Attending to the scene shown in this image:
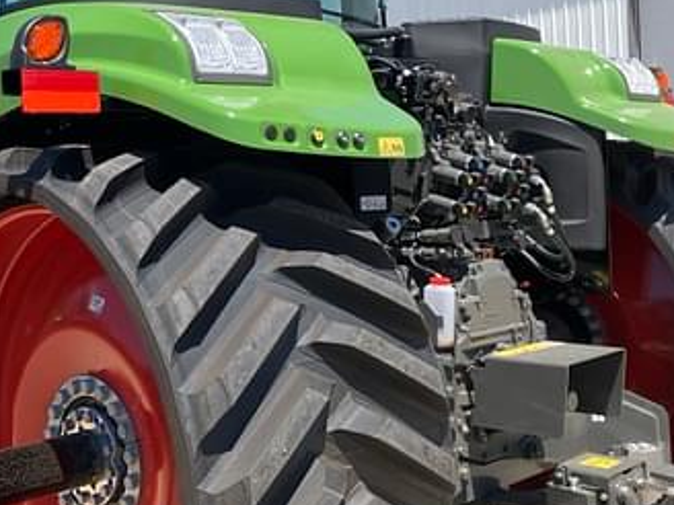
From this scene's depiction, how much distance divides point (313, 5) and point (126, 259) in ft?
3.83

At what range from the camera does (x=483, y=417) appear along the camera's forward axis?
3.05 m

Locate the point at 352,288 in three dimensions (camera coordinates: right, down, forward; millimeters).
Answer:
(32, 75, 2436)

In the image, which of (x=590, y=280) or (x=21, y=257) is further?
(x=590, y=280)

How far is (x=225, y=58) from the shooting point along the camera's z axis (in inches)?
98.1

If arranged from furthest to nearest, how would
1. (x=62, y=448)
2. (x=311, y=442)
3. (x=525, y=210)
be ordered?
(x=525, y=210), (x=62, y=448), (x=311, y=442)

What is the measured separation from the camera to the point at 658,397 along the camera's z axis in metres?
4.08

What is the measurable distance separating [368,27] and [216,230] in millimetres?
1750

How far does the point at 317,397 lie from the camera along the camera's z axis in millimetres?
2308

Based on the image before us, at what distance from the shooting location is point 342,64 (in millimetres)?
2736

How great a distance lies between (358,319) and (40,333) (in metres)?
1.17

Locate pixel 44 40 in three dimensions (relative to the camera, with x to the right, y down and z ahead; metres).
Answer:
(-0.70, -0.51, 2.68)

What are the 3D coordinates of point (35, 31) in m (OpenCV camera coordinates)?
(-0.73, -0.53, 2.69)

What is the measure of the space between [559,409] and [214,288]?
1.02 meters

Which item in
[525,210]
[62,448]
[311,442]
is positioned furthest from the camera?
[525,210]

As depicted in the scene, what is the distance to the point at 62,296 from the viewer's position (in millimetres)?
3141

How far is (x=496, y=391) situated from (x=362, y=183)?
0.64 meters

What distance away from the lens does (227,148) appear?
105 inches

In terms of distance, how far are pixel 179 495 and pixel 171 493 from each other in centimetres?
42

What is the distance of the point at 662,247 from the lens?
3.85m

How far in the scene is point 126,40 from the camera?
2.56 meters

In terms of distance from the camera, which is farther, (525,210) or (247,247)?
(525,210)
